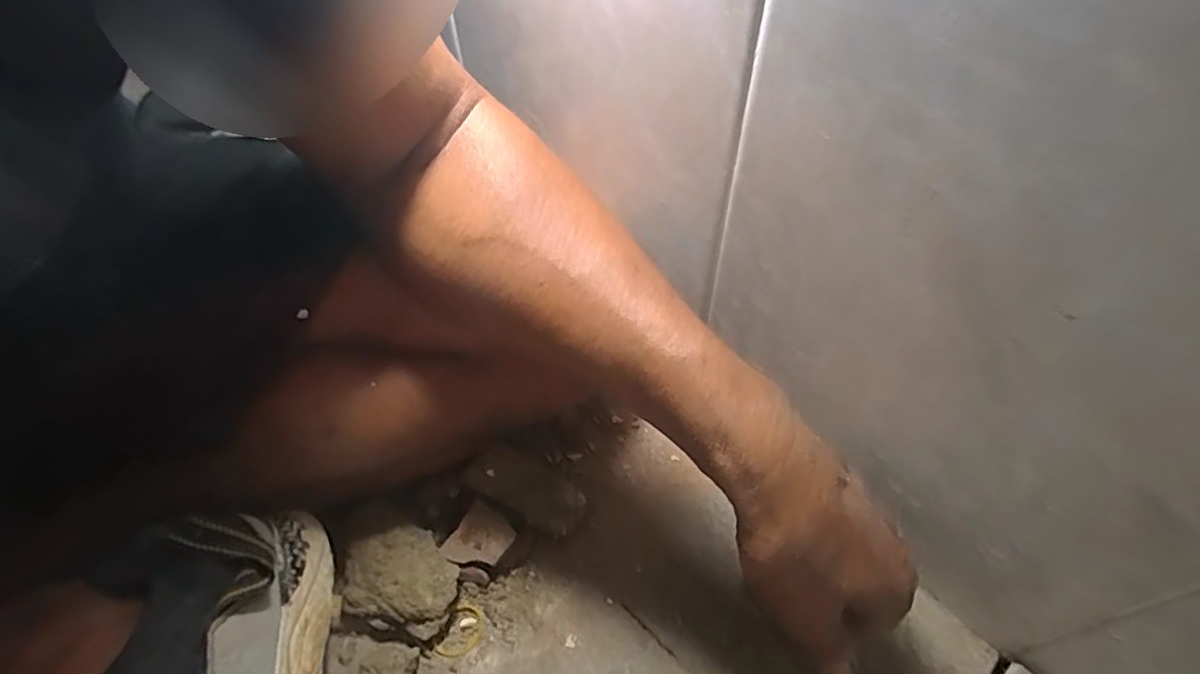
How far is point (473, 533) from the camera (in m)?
0.392
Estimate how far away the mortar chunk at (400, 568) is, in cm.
38.5
